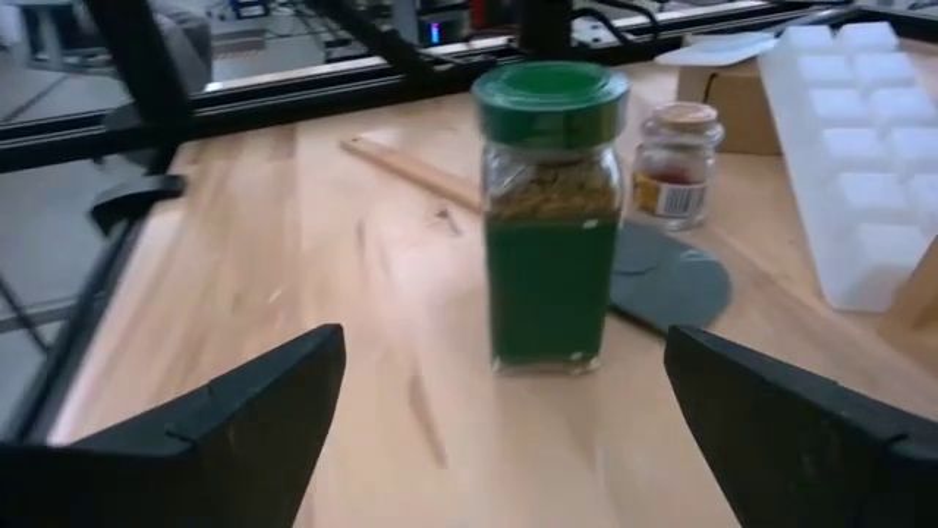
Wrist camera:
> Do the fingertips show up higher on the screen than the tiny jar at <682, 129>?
no
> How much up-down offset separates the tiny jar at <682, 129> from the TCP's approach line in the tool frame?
up by 34 millimeters
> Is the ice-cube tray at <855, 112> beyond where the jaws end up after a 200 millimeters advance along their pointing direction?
no
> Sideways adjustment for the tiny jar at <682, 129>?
right by 96 millimeters
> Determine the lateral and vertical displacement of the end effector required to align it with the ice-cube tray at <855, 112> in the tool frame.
right by 185 millimeters / up by 42 millimeters
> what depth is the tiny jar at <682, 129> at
235 millimeters
